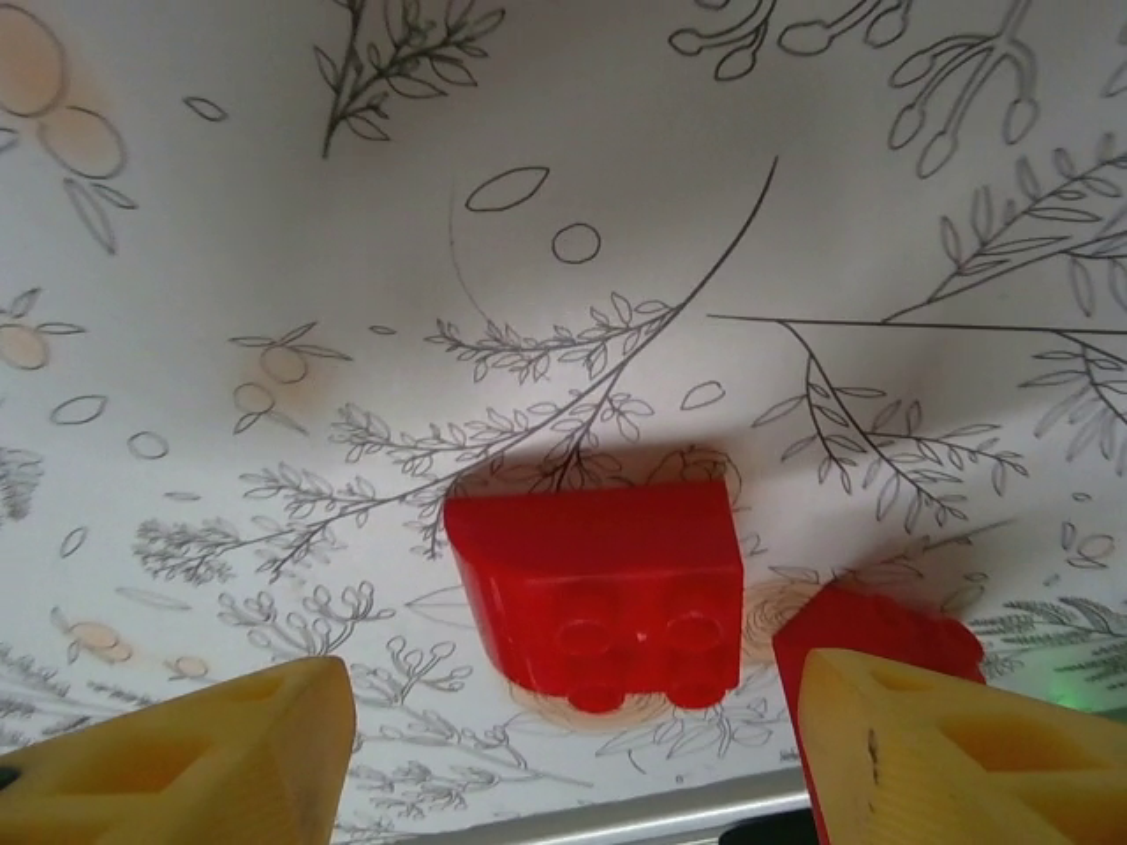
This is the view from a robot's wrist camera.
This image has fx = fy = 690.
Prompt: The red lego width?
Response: 0.044 meters wide.

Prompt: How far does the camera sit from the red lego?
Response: 0.101 meters.

